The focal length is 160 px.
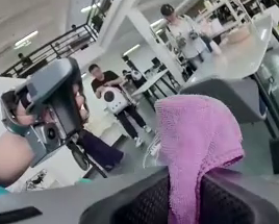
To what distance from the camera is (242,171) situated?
1.010 metres

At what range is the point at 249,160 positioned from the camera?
1032 mm

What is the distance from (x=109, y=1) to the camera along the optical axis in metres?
4.241

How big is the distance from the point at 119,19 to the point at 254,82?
4187mm

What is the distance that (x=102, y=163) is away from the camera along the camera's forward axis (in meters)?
3.112

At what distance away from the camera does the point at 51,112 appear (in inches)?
10.71

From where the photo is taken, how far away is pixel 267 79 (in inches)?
49.96

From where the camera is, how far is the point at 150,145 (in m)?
2.727

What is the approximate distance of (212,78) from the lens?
2.114 ft

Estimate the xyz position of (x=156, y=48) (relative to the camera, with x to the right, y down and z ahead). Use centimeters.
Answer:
(38.1, -158.3, 372.7)

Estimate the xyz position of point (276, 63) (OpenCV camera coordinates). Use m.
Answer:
(1.833, -0.622, 1.531)

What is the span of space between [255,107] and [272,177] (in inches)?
14.51

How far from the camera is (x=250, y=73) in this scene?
1.855 feet

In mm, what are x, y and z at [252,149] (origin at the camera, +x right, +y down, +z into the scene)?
(902, 345, 1071)

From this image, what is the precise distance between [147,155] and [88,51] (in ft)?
14.935
